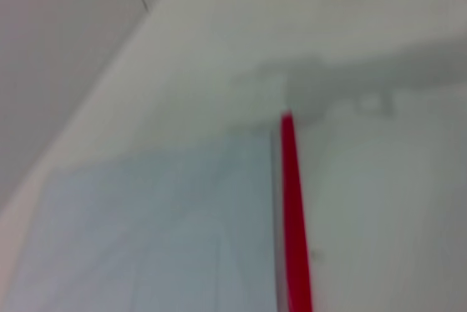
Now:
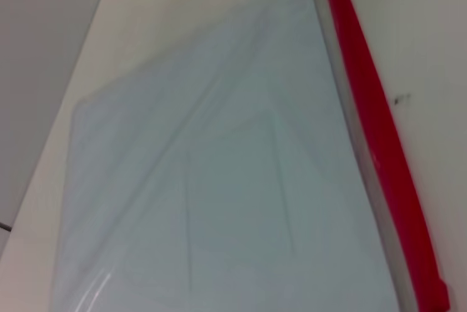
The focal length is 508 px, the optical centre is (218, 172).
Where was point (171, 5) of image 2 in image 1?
[158, 109]
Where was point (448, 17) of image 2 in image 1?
[364, 200]
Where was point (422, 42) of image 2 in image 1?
[343, 212]
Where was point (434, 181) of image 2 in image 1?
out of view
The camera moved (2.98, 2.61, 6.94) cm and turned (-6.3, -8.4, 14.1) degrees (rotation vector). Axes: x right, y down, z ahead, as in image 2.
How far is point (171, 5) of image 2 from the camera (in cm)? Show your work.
Same point in image 1: (158, 109)
Lens distortion: small
Corrected for the turn = (158, 109) rotated by (6.3, 8.4, -14.1) degrees = (211, 60)
Shift in y = 60 - 5 = 55 px
Pixels from centre = 60 - 172 = -112 px
Depth = (focal length * move down - pixels from centre * move ahead) / shift = (508 * 2.61 - (-112) * 6.94) / 55 = (1325.88 - (-777.28)) / 55 = 2103.16 / 55 = 38.2 cm
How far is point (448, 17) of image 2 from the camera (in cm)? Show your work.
Same point in image 1: (364, 200)
Lens distortion: small
Corrected for the turn = (364, 200) rotated by (6.3, 8.4, -14.1) degrees = (444, 96)
Shift in y = 96 - 17 = 79 px
Pixels from centre = 96 - 172 = -76 px
Depth = (focal length * move down - pixels from centre * move ahead) / shift = (508 * 2.61 - (-76) * 6.94) / 79 = (1325.88 - (-527.44)) / 79 = 1853.32 / 79 = 23.5 cm
